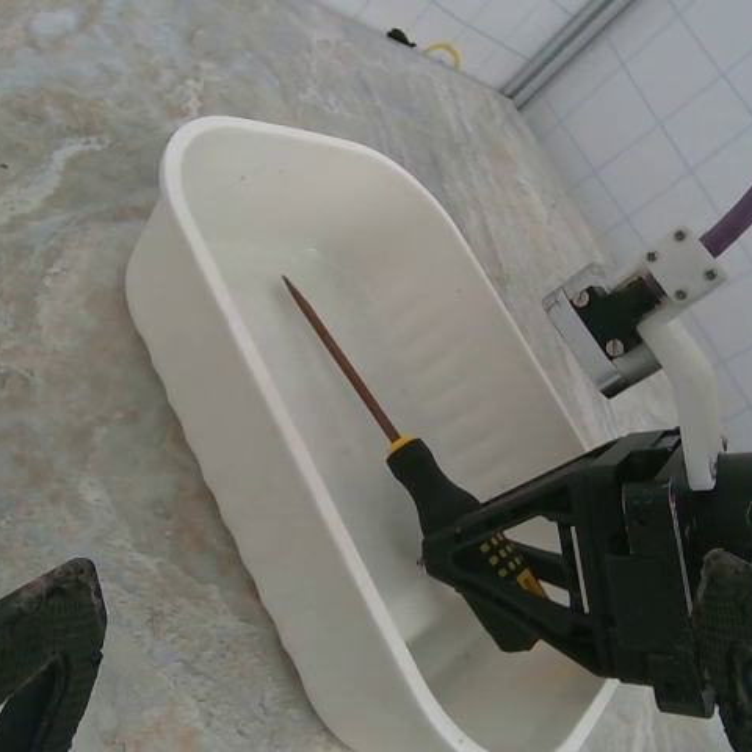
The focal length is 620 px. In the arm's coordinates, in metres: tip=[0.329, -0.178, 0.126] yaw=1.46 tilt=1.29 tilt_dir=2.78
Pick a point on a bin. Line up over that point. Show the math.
Bin: at (227, 408)
Where the gripper would land: (103, 721)
Gap right in the picture ≈ -0.002 m
Gap up in the picture ≈ 0.079 m
Picture right, in the arm's axes = (cos(yaw), sin(yaw)) = (cos(1.46), sin(1.46)) = (0.111, 0.994)
Picture up, in the arm's axes = (-sin(yaw), cos(yaw)) = (-0.994, 0.111)
Move = gap right × picture right + gap up × picture up = -0.002 × (0.111, 0.994) + 0.079 × (-0.994, 0.111) = (-0.079, 0.007) m
Goal = tip + move = (0.329, -0.178) + (-0.079, 0.007) = (0.250, -0.171) m
Distance to move = √((-0.079)² + 0.007²) = 0.079 m
Already lined up (within 0.02 m)? 0.079 ≥ 0.02, so no
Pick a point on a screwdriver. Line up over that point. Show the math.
Screwdriver: at (431, 472)
Where the gripper would land: (103, 721)
Gap right in the picture ≈ 0.092 m
Gap up in the picture ≈ 0.099 m
Picture right, in the arm's axes = (cos(yaw), sin(yaw)) = (cos(1.46), sin(1.46)) = (0.111, 0.994)
Picture up, in the arm's axes = (-sin(yaw), cos(yaw)) = (-0.994, 0.111)
Move = gap right × picture right + gap up × picture up = 0.092 × (0.111, 0.994) + 0.099 × (-0.994, 0.111) = (-0.088, 0.102) m
Goal = tip + move = (0.329, -0.178) + (-0.088, 0.102) = (0.241, -0.076) m
Distance to move = √((-0.088)² + 0.102²) = 0.135 m
Already lined up (within 0.02 m)? 0.135 ≥ 0.02, so no
